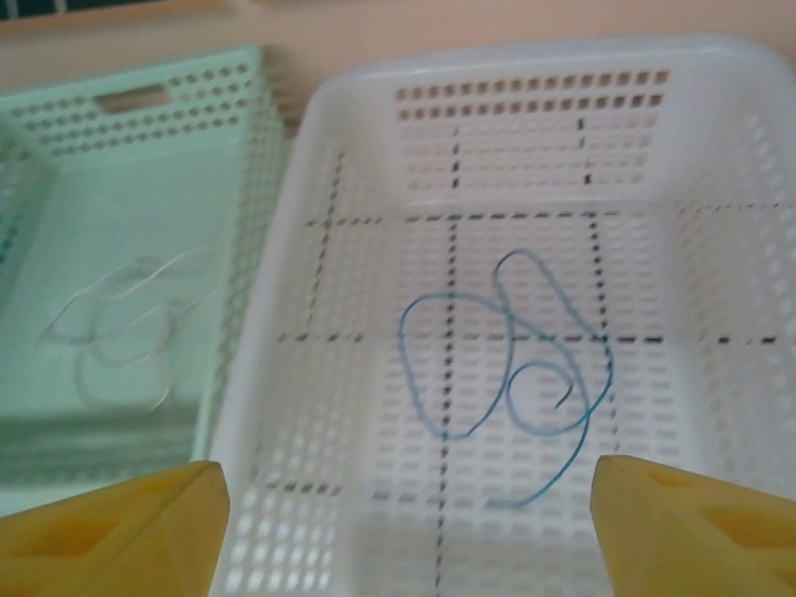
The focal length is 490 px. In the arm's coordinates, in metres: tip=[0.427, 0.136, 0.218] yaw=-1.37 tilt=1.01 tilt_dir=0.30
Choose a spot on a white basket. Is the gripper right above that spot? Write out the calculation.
White basket: at (634, 158)
Spot straight below the gripper: (469, 557)
Offset right in the image ≈ 0.134 m
Offset up in the image ≈ 0.231 m
Image right, in the arm's axes = (cos(yaw), sin(yaw)) = (cos(-1.37), sin(-1.37)) = (0.199, -0.980)
Image up, in the arm's axes = (-sin(yaw), cos(yaw)) = (0.980, 0.199)
Move = offset right × image right + offset up × image up = 0.134 × (0.199, -0.980) + 0.231 × (0.980, 0.199) = (0.253, -0.085) m
Target = tip + move = (0.427, 0.136) + (0.253, -0.085) = (0.680, 0.051) m
Distance to move = √(0.253² + (-0.085)²) = 0.267 m
Lined up (within 0.02 m)? 0.267 ≥ 0.02, so no
